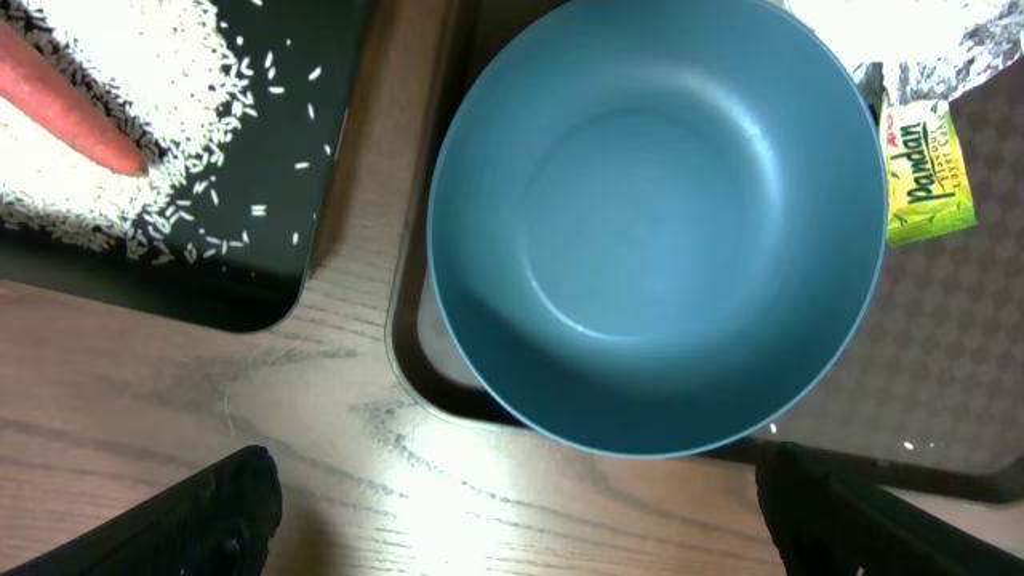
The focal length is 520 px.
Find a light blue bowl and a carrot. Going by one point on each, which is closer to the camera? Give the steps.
Light blue bowl: at (656, 237), depth ≈ 27.1 cm
Carrot: at (40, 93), depth ≈ 21.0 cm
Comparison: 21.0 < 27.1
Answer: carrot
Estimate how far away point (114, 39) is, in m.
0.226
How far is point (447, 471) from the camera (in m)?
0.286
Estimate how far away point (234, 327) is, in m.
0.234
